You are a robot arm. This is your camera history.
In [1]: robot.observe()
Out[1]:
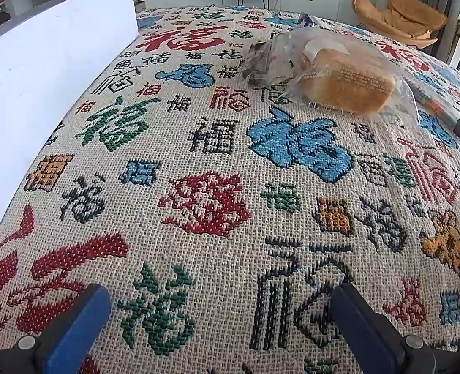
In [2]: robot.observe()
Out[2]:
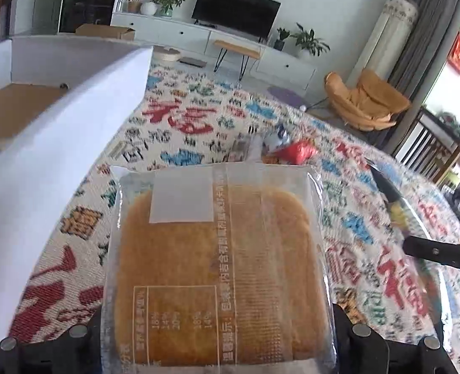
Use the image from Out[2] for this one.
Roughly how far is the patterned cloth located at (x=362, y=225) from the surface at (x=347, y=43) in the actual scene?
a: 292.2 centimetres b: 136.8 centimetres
a
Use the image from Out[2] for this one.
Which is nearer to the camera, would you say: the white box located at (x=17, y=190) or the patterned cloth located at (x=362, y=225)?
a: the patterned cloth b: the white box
b
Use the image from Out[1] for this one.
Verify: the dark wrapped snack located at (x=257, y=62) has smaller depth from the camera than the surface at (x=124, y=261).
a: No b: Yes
a
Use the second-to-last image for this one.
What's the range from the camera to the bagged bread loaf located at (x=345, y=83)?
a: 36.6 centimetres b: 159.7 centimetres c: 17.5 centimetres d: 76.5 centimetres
c
